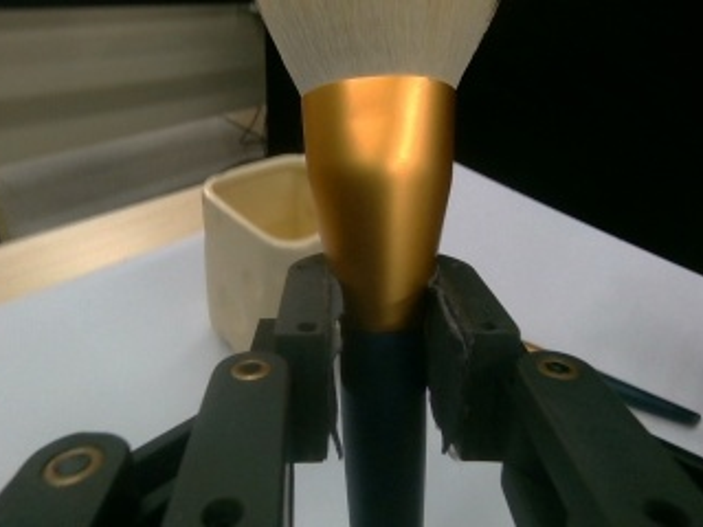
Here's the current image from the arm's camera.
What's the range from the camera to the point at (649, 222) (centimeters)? Its depth is about 79.2 centimeters.
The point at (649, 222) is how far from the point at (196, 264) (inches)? Approximately 29.2 inches.
